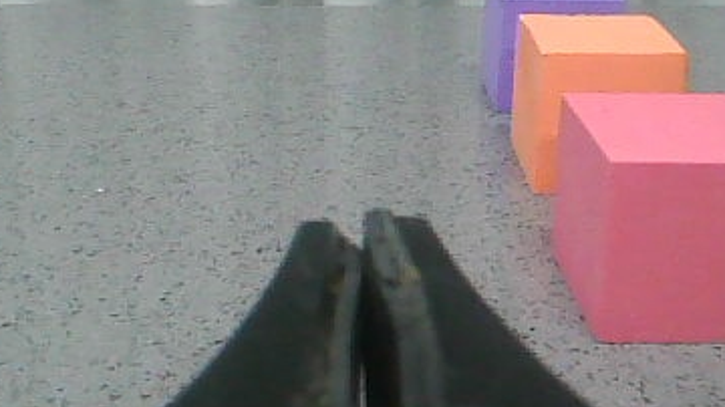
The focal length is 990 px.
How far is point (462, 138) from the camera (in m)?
0.47
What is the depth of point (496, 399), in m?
0.08
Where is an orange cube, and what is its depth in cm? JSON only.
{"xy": [568, 53], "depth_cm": 39.2}
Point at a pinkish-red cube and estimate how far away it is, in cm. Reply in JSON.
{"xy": [681, 206], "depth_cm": 29.2}
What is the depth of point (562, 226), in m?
0.35
